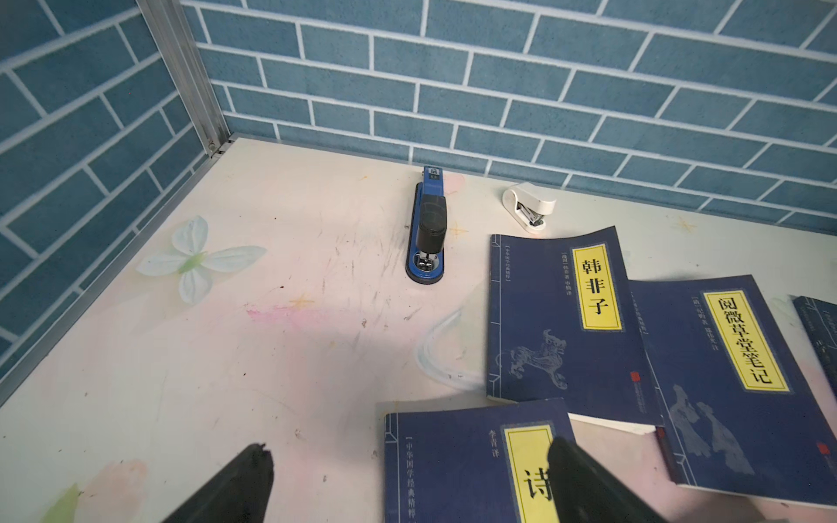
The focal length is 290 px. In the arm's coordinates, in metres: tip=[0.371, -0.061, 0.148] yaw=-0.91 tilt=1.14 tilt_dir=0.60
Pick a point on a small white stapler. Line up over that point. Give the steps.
Small white stapler: at (527, 200)
Where the gripper would land: (387, 487)
Error right in the picture: about 0.156 m
Error up in the picture: about 0.266 m
Picture right, in the arm's axes = (cos(yaw), sin(yaw)) = (cos(-0.91), sin(-0.91)) = (0.614, -0.790)
Picture up, in the arm's axes = (-sin(yaw), cos(yaw)) = (0.790, 0.614)
Move = error right * picture right + error up * picture up = 0.156 * (0.614, -0.790) + 0.266 * (0.790, 0.614) = (0.306, 0.040) m
Target = tip + move = (0.371, -0.061) + (0.306, 0.040) = (0.677, -0.021) m
Length of the move = sqrt(0.306^2 + 0.040^2) = 0.309 m
Lined up to begin with (within 0.02 m)? 0.309 >= 0.02, so no
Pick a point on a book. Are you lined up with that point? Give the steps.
Book: at (565, 342)
Where the gripper would land: (387, 487)
Error right in the picture: about 0.154 m
Error up in the picture: about 0.101 m
Picture right, in the arm's axes = (cos(yaw), sin(yaw)) = (cos(-0.91), sin(-0.91)) = (0.614, -0.790)
Picture up, in the arm's axes = (-sin(yaw), cos(yaw)) = (0.790, 0.614)
Move = error right * picture right + error up * picture up = 0.154 * (0.614, -0.790) + 0.101 * (0.790, 0.614) = (0.174, -0.060) m
Target = tip + move = (0.371, -0.061) + (0.174, -0.060) = (0.545, -0.121) m
Length of the move = sqrt(0.174^2 + (-0.060)^2) = 0.184 m
Lined up (within 0.02 m)? 0.184 >= 0.02, so no
